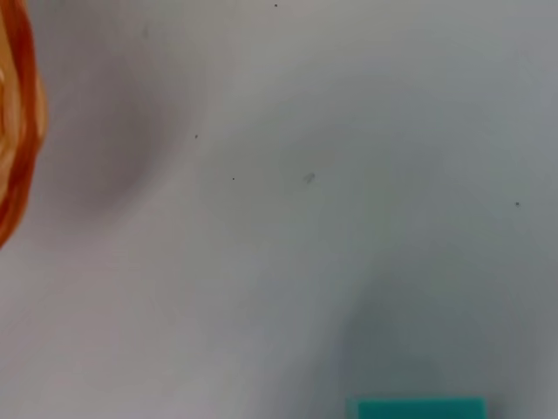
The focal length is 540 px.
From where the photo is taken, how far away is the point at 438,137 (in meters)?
0.24

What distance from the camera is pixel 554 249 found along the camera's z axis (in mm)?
234

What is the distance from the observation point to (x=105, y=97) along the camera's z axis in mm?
255

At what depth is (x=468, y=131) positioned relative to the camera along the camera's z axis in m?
0.24

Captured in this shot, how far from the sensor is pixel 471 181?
0.791 feet

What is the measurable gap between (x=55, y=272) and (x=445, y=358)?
177 mm

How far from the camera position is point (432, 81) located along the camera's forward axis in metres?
0.25

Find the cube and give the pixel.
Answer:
(420, 408)

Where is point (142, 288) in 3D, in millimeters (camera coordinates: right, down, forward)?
(-55, 38, 246)

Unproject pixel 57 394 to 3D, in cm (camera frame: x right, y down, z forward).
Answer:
(-9.2, 8.5, 24.3)

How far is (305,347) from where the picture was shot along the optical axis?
237 millimetres

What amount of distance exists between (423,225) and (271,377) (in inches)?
3.71

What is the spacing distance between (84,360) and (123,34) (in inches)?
5.98

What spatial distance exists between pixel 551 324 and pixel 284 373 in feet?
0.38

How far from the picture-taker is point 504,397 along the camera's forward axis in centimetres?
22.9
